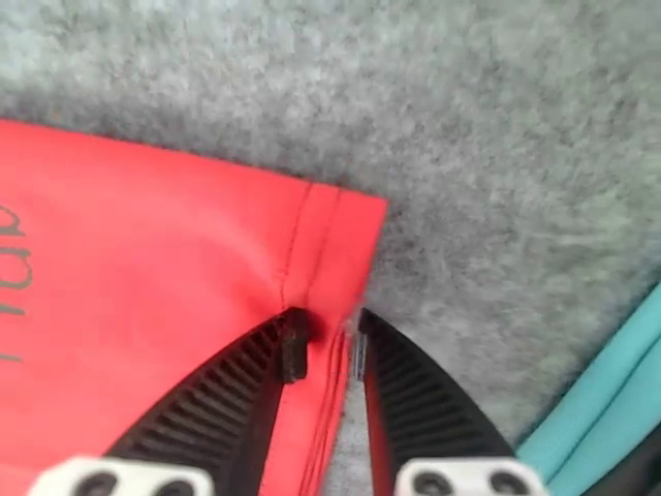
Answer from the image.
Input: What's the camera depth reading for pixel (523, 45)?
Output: 9.0 centimetres.
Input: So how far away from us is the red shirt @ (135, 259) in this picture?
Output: 11.3 centimetres.
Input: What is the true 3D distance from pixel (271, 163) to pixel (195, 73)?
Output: 2.3 centimetres.
